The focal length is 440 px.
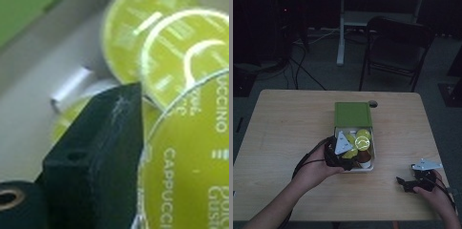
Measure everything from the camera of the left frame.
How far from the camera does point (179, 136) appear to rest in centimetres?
8.8

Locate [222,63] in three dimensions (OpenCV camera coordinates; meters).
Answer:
(0.044, -0.021, 0.176)

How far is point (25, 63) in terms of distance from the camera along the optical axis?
0.655 feet

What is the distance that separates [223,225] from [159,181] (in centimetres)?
1.5

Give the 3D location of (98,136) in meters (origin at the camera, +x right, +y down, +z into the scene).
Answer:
(-0.002, 0.004, 0.082)

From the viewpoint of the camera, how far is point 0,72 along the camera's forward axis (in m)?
0.192

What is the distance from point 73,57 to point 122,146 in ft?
0.448

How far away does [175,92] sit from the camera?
17.3cm

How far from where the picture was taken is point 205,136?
85mm

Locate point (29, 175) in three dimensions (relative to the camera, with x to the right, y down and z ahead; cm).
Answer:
(-4.0, 3.0, 23.1)

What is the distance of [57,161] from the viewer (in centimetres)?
7.5

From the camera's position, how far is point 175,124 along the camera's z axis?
0.291ft

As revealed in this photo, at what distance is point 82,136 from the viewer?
0.083 metres

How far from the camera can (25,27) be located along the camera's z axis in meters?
0.178
